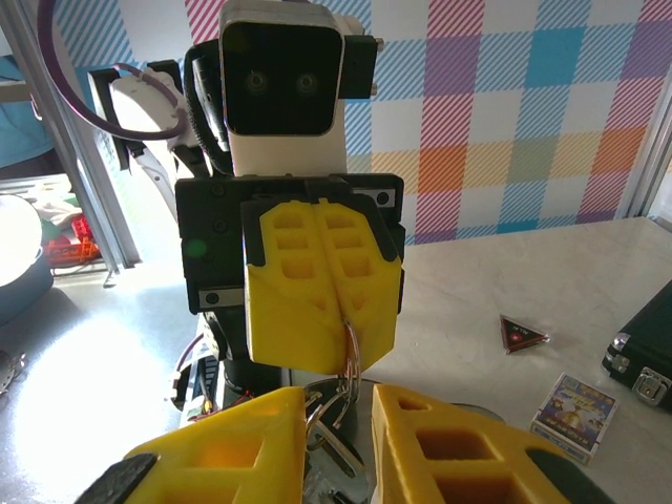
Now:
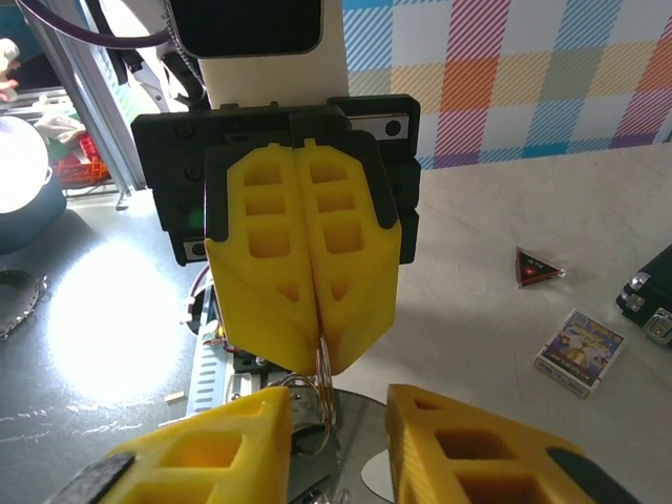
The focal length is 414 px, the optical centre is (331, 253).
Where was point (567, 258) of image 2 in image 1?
[550, 324]
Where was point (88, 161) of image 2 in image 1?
[79, 241]
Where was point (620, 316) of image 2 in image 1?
[608, 379]
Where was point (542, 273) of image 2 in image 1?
[528, 339]
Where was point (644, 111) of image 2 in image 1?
[601, 191]
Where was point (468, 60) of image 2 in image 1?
[441, 147]
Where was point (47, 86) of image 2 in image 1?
[43, 175]
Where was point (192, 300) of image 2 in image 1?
[178, 375]
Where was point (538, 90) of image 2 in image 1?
[505, 173]
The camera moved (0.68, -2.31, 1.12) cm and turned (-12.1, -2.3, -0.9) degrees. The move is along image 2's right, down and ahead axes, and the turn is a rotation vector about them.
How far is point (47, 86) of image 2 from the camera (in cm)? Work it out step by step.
In image 1: (43, 175)
Lens distortion: small
Without the rotation = (43, 175) rotated by (12.1, 2.3, 0.9) degrees = (51, 78)
Parallax in y = 78 - 86 = -8 px, too small to triangulate
Depth ≈ 106.1 cm
